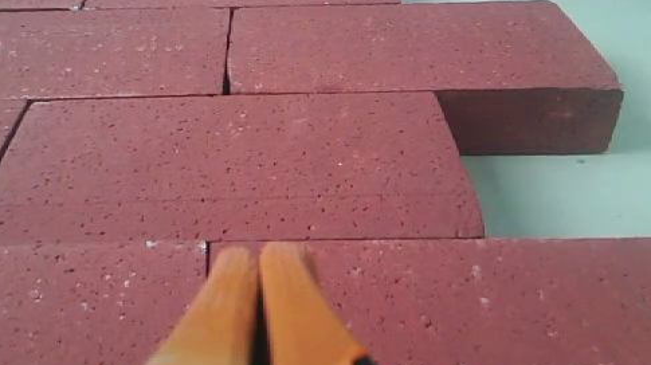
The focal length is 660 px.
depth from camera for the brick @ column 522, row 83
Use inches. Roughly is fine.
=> 16 inches
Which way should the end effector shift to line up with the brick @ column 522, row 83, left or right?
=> Right
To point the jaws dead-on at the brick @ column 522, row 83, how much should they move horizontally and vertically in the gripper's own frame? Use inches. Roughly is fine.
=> 6 inches to the right, 2 inches down
